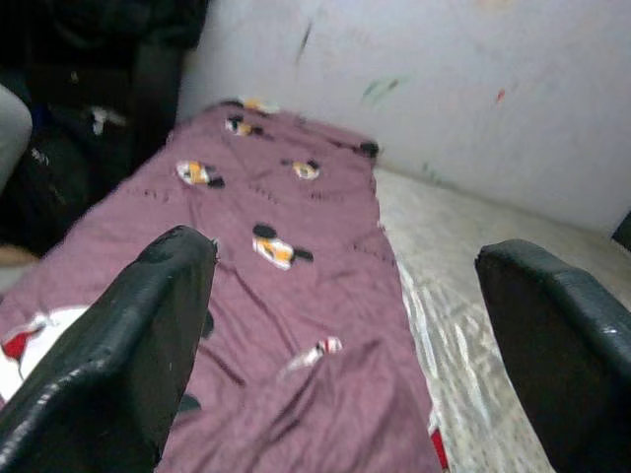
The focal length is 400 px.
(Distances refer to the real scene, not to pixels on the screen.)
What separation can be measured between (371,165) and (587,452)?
138.1 centimetres

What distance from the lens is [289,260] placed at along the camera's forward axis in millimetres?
786

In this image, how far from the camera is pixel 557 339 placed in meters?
0.070

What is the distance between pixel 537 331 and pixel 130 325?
7.3 centimetres

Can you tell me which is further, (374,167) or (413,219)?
(374,167)

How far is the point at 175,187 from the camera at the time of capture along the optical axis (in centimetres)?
90.5

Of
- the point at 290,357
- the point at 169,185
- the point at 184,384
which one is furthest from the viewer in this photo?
the point at 169,185

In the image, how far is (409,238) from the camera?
109.0cm

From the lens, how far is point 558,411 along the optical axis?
0.072 meters

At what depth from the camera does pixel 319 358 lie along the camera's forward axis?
50.3cm

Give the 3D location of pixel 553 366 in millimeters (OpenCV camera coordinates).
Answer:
(43, 24, 73)

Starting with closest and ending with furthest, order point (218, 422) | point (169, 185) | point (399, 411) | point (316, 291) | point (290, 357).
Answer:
1. point (218, 422)
2. point (399, 411)
3. point (290, 357)
4. point (316, 291)
5. point (169, 185)

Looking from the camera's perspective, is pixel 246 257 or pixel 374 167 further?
pixel 374 167

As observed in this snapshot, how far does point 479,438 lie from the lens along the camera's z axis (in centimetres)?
58.2

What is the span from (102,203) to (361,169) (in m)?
0.807

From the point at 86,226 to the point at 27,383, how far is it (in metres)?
0.760

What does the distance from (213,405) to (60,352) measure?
1.533ft

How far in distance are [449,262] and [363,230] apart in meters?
0.252

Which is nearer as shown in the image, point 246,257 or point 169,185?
point 246,257

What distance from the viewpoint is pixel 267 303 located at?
0.657m

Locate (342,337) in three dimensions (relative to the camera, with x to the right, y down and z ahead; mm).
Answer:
(40, 165, 628)

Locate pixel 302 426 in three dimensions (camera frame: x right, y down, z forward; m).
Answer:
(-0.016, 0.211, 0.436)

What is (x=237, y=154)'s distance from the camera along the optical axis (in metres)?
1.153
